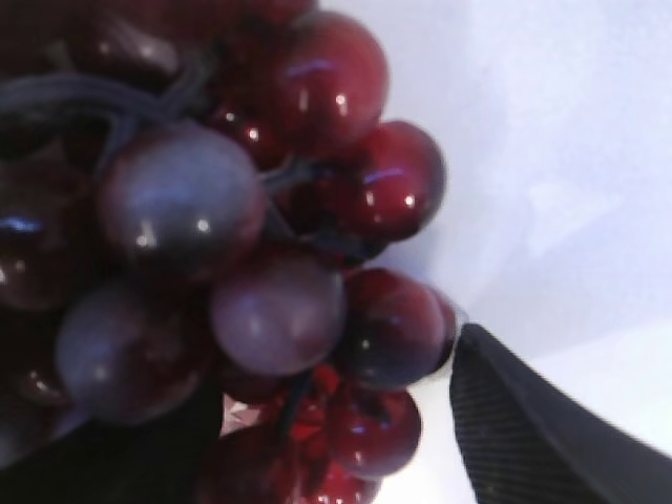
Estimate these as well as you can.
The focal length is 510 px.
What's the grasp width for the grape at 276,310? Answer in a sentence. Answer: To fit around the grape at 276,310, the fingers should spread 1.6cm.
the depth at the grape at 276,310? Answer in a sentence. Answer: The distance between the camera and the grape at 276,310 comes out to 6.0cm.
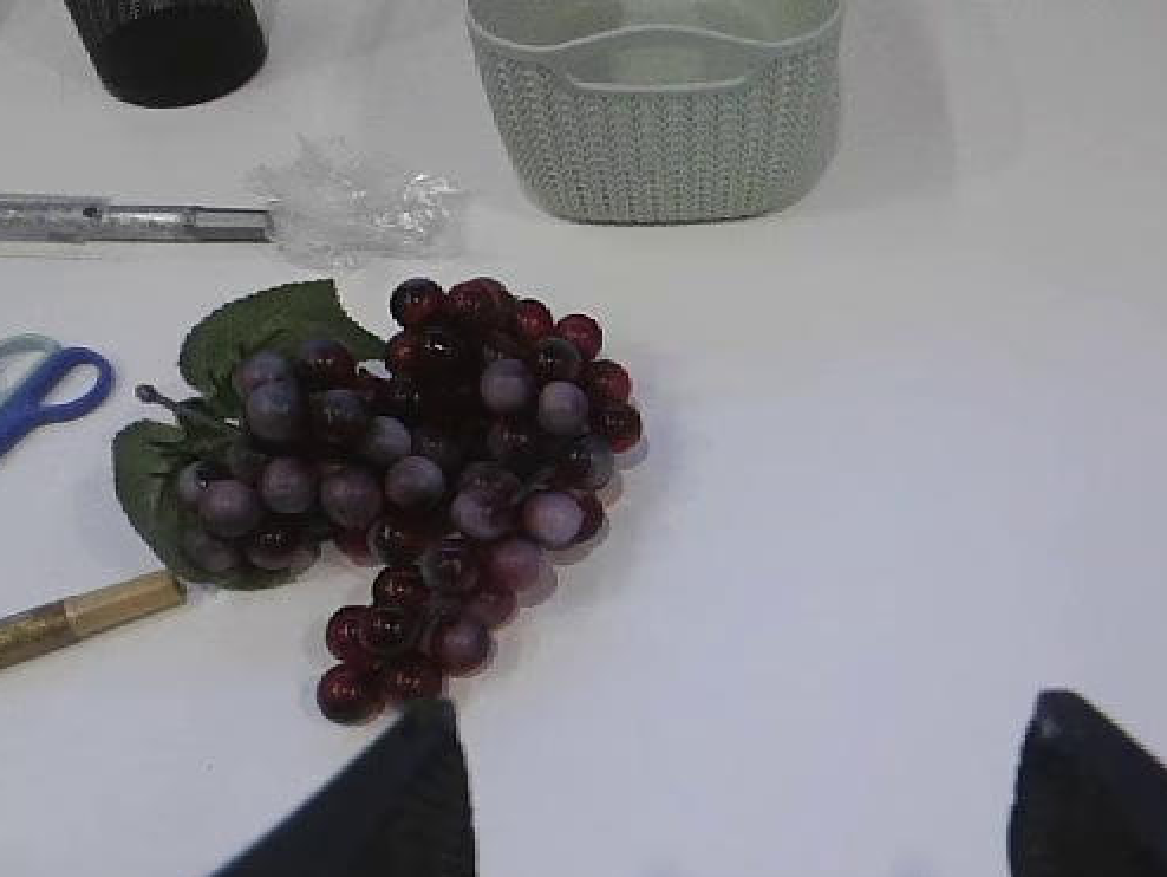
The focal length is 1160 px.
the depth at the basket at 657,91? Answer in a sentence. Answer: The distance between the camera and the basket at 657,91 comes out to 44.3cm.
